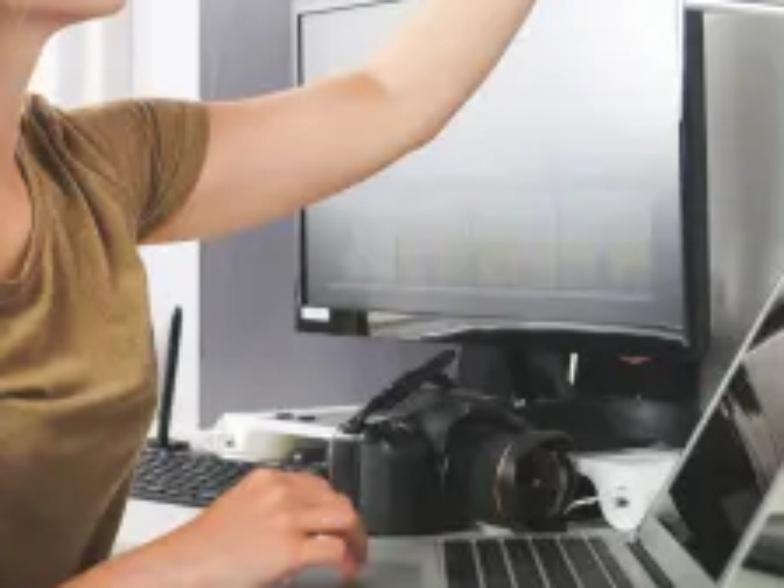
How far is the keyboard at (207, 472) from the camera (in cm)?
159.5
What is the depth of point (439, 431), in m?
1.30
